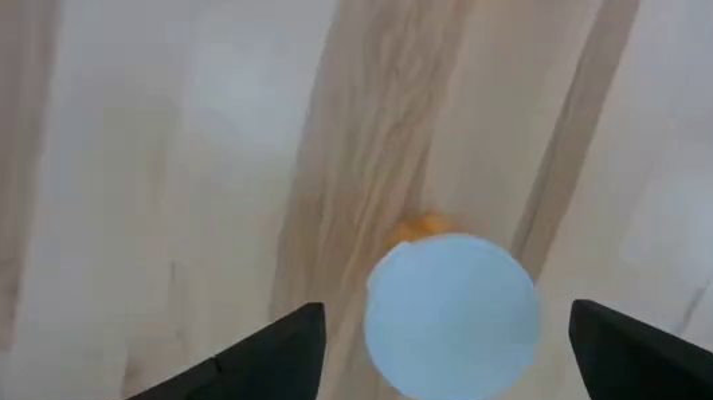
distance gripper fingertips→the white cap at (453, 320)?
Around 0.5 centimeters.
